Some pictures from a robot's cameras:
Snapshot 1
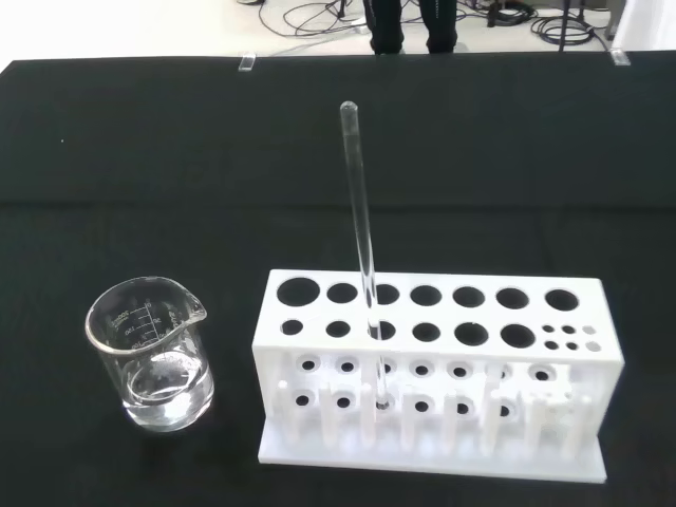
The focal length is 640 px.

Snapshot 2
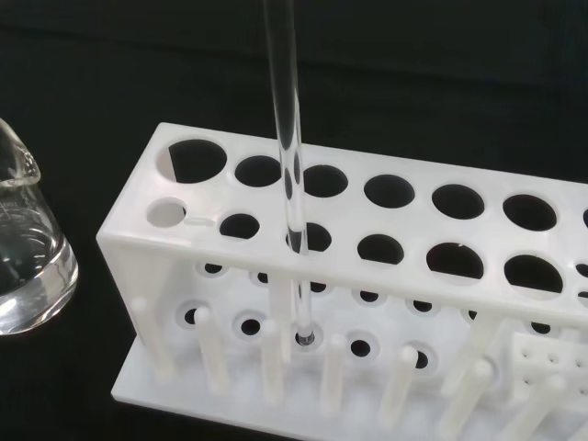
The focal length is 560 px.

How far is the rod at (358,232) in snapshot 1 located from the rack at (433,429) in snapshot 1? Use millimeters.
about 169 mm
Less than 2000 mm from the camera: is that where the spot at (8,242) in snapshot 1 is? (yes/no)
yes
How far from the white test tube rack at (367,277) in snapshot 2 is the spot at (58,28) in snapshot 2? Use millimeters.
about 393 mm
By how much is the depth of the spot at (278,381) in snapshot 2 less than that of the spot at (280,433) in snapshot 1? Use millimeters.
208 mm
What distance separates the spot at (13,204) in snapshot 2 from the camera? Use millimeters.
about 247 mm
